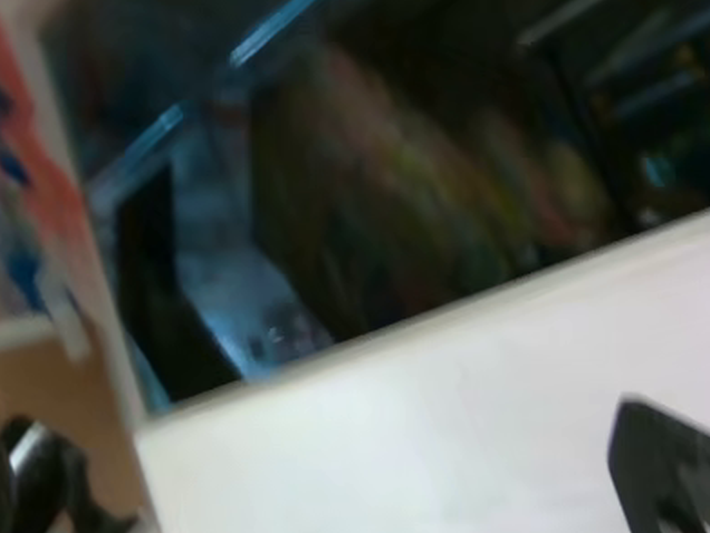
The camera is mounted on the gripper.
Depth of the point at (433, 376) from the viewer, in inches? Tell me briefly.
The depth of the point at (433, 376) is 29.5 inches.
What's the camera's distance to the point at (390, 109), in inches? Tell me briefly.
The point at (390, 109) sits 35.0 inches from the camera.
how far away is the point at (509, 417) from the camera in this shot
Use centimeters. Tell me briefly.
From the lens, the point at (509, 417) is about 69.9 centimeters away.
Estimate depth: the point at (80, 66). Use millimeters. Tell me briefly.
The point at (80, 66) has a depth from the camera of 1252 millimeters.
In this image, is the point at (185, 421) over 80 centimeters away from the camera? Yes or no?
yes
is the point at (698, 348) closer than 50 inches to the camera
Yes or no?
yes
